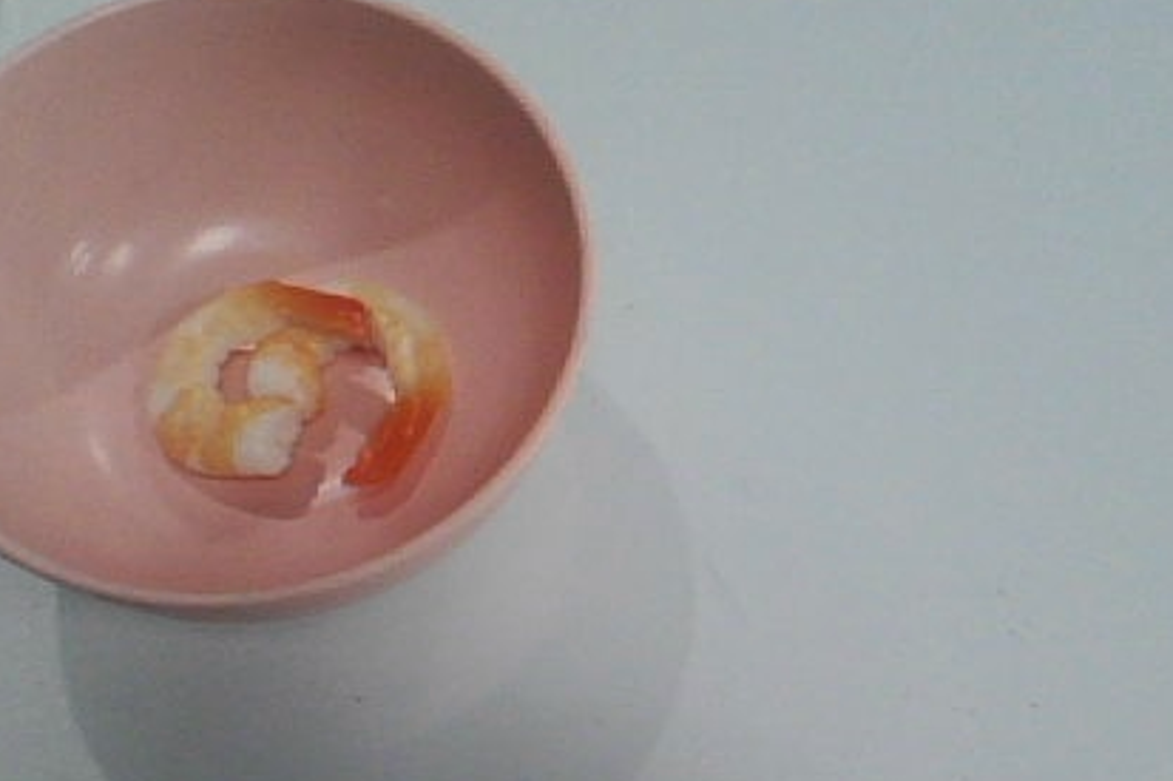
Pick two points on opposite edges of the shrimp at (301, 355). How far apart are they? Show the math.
Physical size ≈ 3.7 cm
Opposite edges: (294, 456), (307, 289)
Size in pixels = √((307 − 294)² + (456 − 289)²) = 168 px
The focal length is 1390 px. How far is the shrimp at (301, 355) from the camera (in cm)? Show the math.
Depth = focal length × physical size ÷ size in pixels = 1390 × 3.7 ÷ 168 = 30.6 cm
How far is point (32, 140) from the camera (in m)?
0.28
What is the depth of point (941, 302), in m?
0.34
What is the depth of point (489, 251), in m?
0.30
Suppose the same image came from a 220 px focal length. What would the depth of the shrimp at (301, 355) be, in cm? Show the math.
Depth = focal length × physical size ÷ size in pixels = 220 × 3.7 ÷ 168 = 4.8 cm
